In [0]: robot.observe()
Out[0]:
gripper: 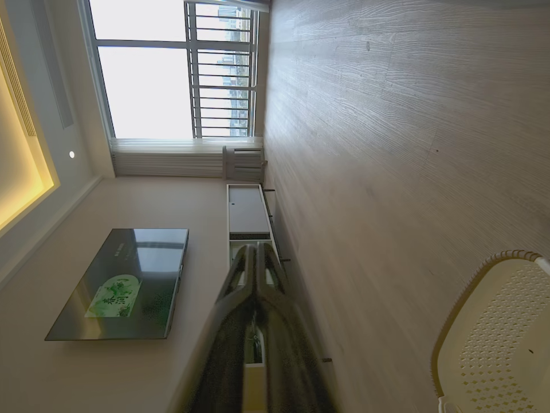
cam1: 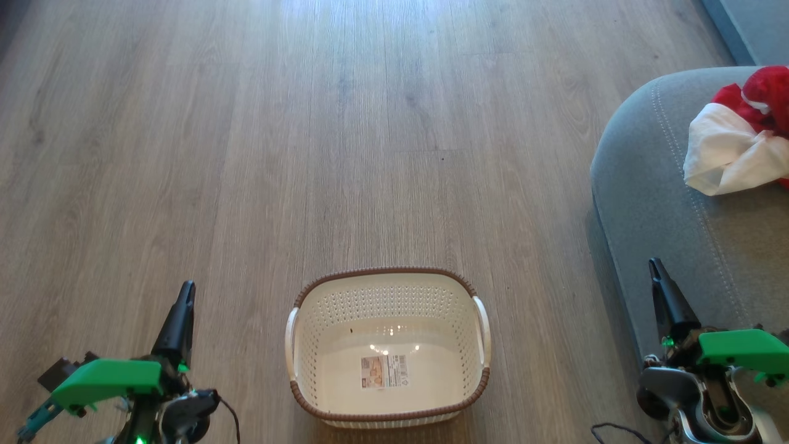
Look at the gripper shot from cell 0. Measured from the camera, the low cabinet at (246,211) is 234 cm away.
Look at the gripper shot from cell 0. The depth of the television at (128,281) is 205 cm.
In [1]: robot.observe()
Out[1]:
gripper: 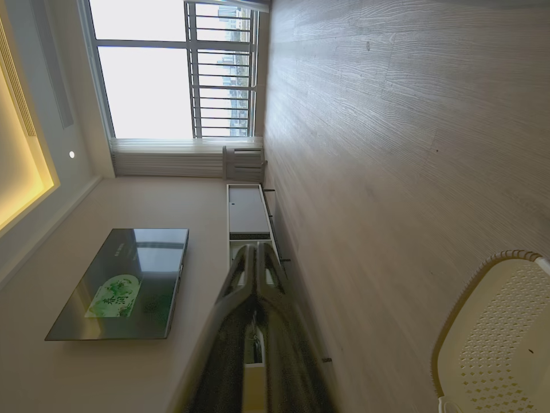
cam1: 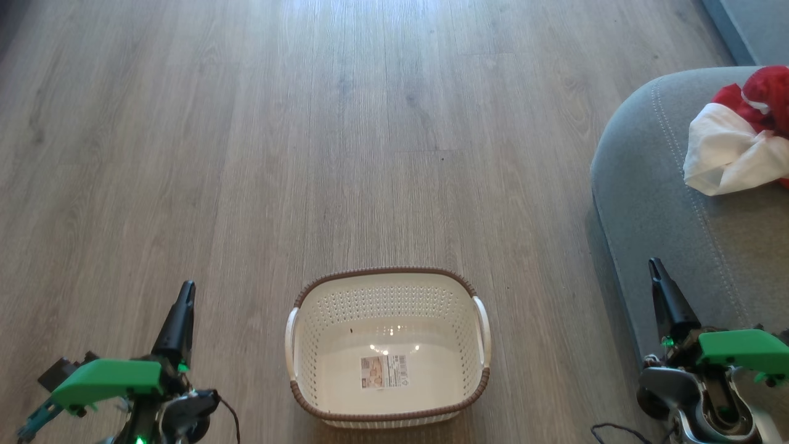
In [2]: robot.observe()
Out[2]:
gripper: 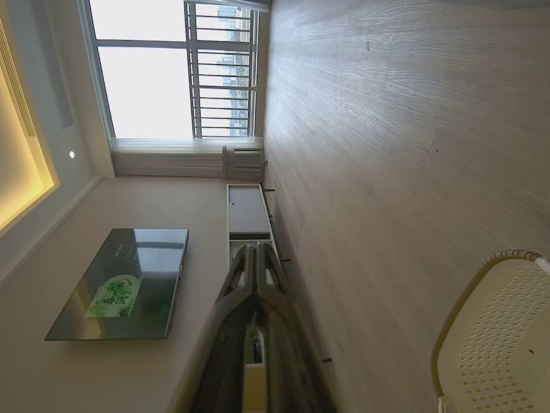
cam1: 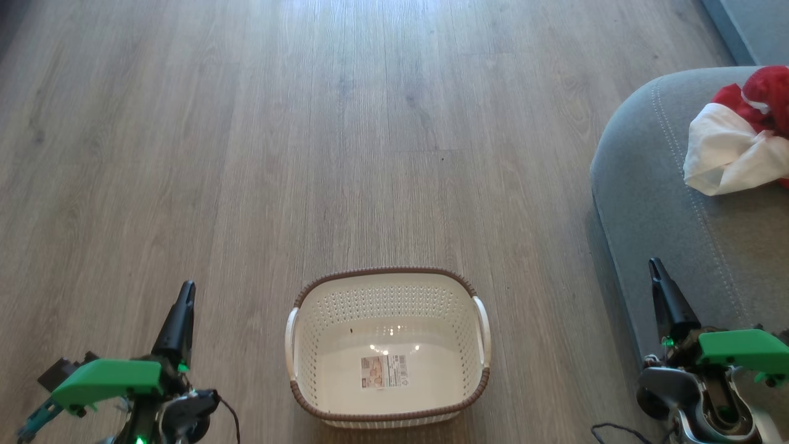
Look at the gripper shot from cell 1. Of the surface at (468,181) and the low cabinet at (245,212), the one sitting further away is the low cabinet at (245,212).
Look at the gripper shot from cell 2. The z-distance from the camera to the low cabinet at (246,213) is 234 cm.
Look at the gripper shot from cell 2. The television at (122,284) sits 202 cm from the camera.
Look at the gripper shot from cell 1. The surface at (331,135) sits 137 cm from the camera.
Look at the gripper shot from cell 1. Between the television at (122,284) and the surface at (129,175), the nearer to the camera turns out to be the television at (122,284).
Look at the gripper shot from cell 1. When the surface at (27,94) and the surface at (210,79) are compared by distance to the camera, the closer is the surface at (27,94).
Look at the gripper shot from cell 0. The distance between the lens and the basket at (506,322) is 42 cm.
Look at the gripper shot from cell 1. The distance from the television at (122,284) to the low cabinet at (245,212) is 108 cm.
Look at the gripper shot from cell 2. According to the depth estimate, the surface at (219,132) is 410 cm from the camera.
